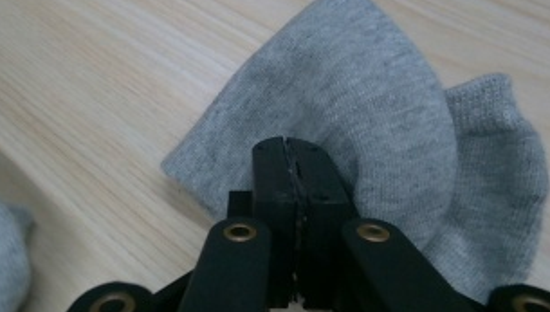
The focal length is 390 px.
how far between the folded grey sock at (356, 110) and the surface at (112, 217)
Roughly is fine. Answer in a sentence.

The folded grey sock at (356, 110) and the surface at (112, 217) sit about 76 mm from each other.

Are the camera and the surface at (240, 42) less than 90 mm apart? True or false?

false

Looking at this photo, what's the depth of the surface at (311, 83)? Roughly is fine. Answer in a sentence.

Looking through the camera, the surface at (311, 83) is about 94 mm away.

The folded grey sock at (356, 110) and the surface at (112, 217): which of them is farther from the lens? Answer in a sentence.

When the folded grey sock at (356, 110) and the surface at (112, 217) are compared by camera distance, the farther is the surface at (112, 217).

Quick check: how far is the surface at (240, 42) from the surface at (215, 112)? Roughly is fine. Answer in a sentence.

The estimated distance from the surface at (215, 112) to the surface at (240, 42) is 57 mm.

Range to the surface at (361, 137)? Roughly is fine. Answer in a sentence.

From where the picture was taken, the surface at (361, 137) is about 87 mm away.

the depth at the surface at (195, 0)? Roughly is fine. Answer in a sentence.

The range from the camera to the surface at (195, 0) is 151 mm.

Please compute the straight-line distance between the surface at (311, 83) and the surface at (361, 137). Roughly is fine. Answer in a sentence.

The straight-line distance between the surface at (311, 83) and the surface at (361, 137) is 18 mm.

